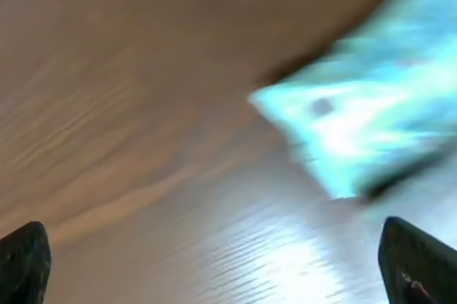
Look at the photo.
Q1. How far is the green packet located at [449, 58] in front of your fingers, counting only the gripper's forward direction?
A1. 116 millimeters

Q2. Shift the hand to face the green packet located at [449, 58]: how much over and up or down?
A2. right 121 millimeters, up 17 millimeters

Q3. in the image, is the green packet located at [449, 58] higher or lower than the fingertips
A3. higher

